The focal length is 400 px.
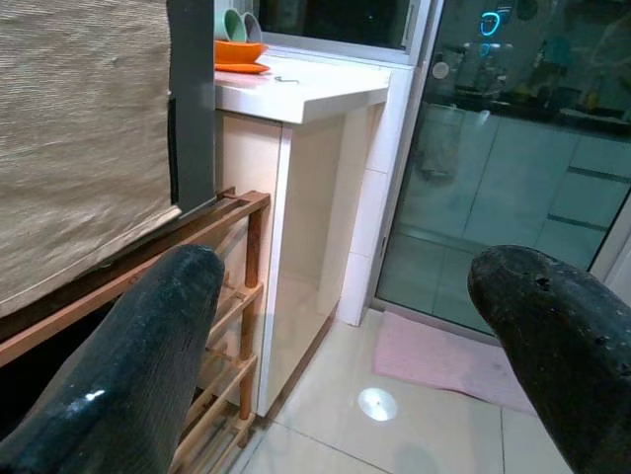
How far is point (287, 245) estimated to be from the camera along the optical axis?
2.478 feet

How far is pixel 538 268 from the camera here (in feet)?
0.26

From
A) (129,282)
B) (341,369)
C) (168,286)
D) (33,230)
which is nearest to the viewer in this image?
(168,286)

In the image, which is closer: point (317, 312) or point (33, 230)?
point (33, 230)

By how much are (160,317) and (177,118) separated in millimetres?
421

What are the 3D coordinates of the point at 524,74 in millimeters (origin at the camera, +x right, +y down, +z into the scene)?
(566, -439, 1065)

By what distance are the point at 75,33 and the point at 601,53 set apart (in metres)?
1.19

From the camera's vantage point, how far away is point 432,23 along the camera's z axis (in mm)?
1037

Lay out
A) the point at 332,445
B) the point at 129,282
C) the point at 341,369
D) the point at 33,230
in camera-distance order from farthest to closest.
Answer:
the point at 341,369
the point at 332,445
the point at 129,282
the point at 33,230

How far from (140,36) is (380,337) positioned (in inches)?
46.06

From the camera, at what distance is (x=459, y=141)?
1.18m

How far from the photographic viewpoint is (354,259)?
1253 millimetres

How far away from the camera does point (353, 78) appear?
0.99 metres

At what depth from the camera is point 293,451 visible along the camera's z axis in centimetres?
94.4

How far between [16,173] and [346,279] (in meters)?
1.07

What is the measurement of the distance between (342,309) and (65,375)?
1.31m

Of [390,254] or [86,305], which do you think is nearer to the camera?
[86,305]

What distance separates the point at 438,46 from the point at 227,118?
2.422ft

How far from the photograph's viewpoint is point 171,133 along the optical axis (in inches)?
17.18

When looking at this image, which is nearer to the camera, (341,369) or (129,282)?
(129,282)

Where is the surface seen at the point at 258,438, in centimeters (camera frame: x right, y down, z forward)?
(-13.7, 48.6, 96.0)

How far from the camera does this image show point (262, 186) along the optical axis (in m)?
0.68

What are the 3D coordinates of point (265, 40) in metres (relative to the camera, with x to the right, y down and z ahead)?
(-0.148, -0.578, 1.164)
